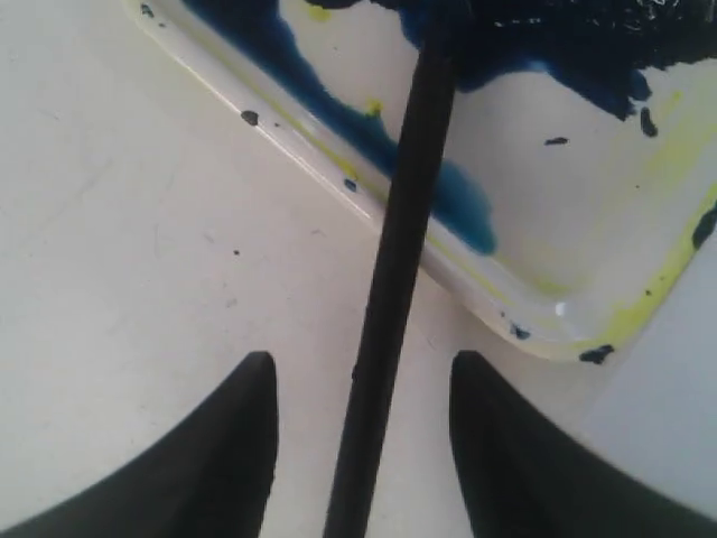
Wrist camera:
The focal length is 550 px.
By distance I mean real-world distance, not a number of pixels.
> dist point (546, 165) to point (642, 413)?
0.085 meters.
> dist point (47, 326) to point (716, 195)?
0.206 meters.
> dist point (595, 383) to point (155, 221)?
0.145 meters.
